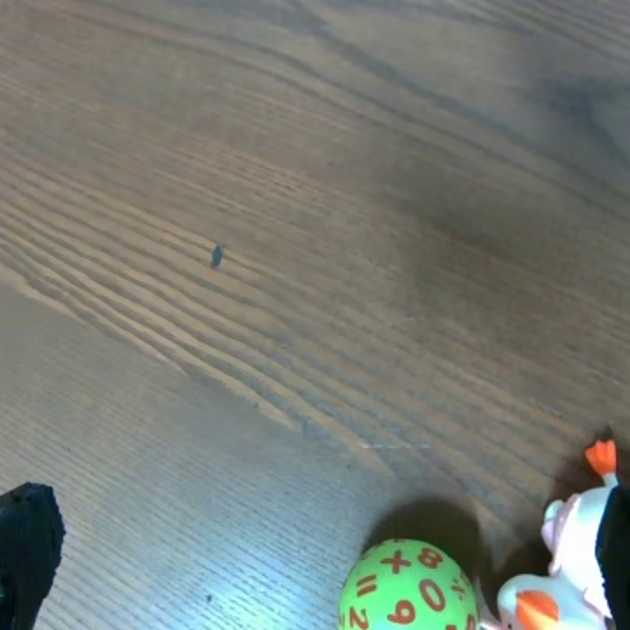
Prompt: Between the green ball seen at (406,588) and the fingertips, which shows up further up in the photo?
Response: the fingertips

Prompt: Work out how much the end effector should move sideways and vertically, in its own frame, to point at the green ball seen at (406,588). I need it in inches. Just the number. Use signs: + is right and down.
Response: [1.6, 5.8]

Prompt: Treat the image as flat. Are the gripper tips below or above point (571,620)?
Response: above

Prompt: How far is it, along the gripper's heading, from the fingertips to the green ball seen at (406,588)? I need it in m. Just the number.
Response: 0.102

